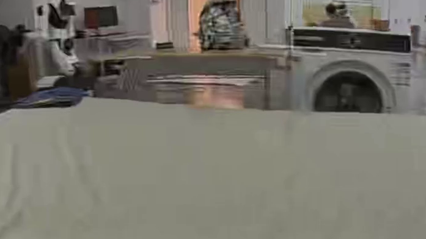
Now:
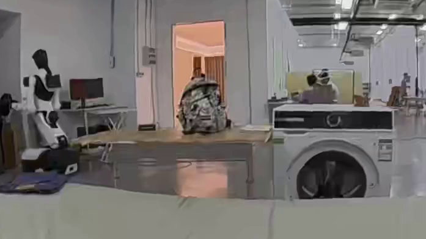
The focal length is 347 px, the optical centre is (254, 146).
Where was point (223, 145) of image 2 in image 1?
[241, 60]
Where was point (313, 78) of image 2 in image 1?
[332, 8]
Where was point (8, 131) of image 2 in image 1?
[23, 62]
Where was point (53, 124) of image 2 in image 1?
[68, 52]
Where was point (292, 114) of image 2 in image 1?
[311, 33]
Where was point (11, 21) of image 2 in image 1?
out of view
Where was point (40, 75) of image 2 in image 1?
[54, 3]
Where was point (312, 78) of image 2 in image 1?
[330, 8]
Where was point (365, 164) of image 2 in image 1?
[383, 87]
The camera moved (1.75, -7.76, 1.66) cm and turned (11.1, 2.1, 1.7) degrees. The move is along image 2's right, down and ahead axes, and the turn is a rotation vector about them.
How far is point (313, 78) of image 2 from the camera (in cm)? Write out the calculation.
Same point in image 1: (332, 8)
Lens distortion: too large to triangulate
Estimated depth ≈ 732.0 cm
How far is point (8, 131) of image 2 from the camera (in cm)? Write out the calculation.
Same point in image 1: (23, 62)
Lens distortion: too large to triangulate
Estimated depth ≈ 423.3 cm
